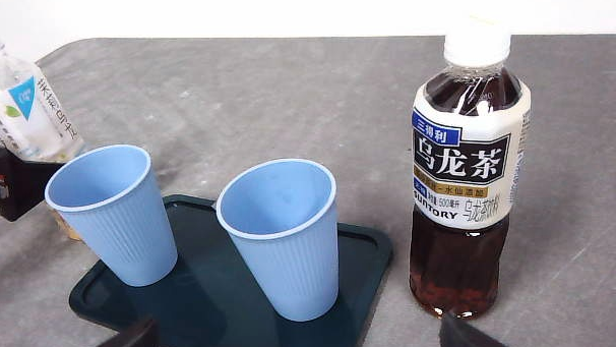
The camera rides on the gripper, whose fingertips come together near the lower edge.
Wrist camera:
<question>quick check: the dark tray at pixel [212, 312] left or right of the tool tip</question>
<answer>Left</answer>
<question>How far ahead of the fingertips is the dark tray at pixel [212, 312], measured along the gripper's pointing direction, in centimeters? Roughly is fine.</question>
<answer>Approximately 22cm</answer>
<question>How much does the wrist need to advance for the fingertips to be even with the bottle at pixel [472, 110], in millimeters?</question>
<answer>Approximately 119mm</answer>
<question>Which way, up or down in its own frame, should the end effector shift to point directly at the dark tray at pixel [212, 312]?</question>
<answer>Down</answer>
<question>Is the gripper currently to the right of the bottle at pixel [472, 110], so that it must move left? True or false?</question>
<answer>False</answer>
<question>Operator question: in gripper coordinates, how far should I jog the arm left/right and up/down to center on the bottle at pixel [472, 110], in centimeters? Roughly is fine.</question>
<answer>Right 8cm / up 4cm</answer>
